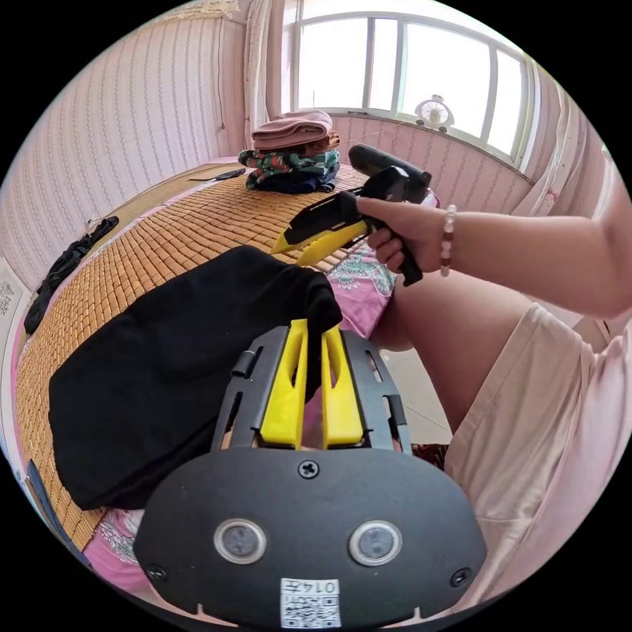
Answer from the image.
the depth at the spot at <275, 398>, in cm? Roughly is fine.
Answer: Maybe 7 cm.
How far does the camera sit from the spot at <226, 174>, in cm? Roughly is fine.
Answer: 86 cm or so.
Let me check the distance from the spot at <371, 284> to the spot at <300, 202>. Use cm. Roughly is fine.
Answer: I'd say 39 cm.
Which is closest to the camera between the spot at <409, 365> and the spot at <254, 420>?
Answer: The spot at <254, 420> is closer to the camera.
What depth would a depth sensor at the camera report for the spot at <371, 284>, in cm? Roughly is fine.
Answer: 34 cm or so.
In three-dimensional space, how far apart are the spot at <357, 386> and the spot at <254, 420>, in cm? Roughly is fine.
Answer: I get 4 cm.
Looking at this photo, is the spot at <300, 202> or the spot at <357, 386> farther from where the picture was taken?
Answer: The spot at <300, 202>, it's more distant.
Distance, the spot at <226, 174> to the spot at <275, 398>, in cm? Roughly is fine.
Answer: About 127 cm.
